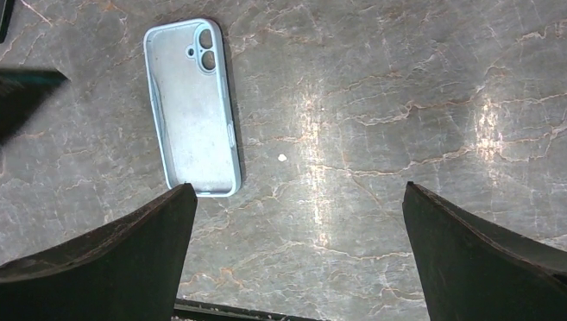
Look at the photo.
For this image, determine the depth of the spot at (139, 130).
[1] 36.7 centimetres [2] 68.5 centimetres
1
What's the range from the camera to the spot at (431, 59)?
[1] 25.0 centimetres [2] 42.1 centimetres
1
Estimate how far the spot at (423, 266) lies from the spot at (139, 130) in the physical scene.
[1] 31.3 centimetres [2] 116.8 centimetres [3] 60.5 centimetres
1
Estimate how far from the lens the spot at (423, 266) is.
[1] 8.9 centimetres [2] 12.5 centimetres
2
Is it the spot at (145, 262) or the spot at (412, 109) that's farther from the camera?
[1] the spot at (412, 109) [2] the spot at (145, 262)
1
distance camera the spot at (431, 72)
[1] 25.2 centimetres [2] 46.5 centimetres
1
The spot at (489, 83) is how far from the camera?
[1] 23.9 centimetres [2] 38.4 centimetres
1
